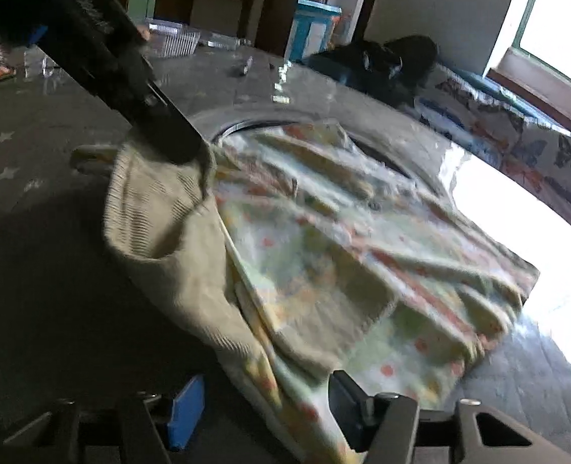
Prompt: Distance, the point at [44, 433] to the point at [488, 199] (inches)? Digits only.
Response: 20.1

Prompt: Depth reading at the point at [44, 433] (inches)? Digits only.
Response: 2.5

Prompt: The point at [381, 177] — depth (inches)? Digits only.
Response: 14.9

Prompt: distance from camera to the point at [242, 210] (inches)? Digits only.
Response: 11.0

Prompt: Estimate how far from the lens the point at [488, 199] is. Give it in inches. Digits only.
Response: 17.6

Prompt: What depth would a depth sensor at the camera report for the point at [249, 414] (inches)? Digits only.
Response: 6.8

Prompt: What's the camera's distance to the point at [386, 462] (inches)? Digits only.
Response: 2.3

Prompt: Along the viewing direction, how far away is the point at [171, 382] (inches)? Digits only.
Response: 7.1

